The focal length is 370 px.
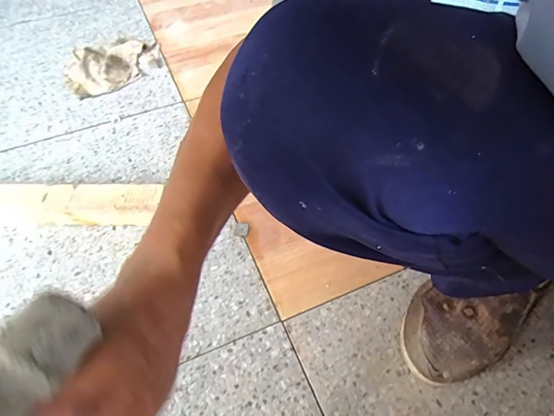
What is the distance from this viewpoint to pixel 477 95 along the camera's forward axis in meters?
0.186

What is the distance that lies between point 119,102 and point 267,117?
0.679 meters

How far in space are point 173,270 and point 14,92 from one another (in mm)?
810

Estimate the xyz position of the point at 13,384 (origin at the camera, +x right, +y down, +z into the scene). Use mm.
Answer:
(-89, 59, 126)

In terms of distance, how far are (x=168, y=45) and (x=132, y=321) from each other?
2.784ft

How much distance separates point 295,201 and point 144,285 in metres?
0.096

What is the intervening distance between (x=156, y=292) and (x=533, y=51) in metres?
0.240

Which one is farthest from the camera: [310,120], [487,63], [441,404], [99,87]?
[99,87]

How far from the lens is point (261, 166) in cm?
20.0

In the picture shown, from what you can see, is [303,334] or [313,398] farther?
[303,334]

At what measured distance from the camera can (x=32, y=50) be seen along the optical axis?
0.873 metres

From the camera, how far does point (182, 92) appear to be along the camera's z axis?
0.779 m

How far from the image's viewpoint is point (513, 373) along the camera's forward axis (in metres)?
0.446

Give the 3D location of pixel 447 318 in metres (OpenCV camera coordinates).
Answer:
(0.202, 0.131, 0.443)

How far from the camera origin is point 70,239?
1.882 ft

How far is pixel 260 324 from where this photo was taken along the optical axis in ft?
1.600

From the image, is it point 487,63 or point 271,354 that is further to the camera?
point 271,354

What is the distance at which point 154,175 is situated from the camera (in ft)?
2.124

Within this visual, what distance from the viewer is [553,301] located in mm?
496

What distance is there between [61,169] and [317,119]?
62.6 centimetres

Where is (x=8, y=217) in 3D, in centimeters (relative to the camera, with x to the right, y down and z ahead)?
(-41.6, 1.5, 58.1)

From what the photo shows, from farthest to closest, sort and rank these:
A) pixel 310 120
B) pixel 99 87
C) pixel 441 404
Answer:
1. pixel 99 87
2. pixel 441 404
3. pixel 310 120
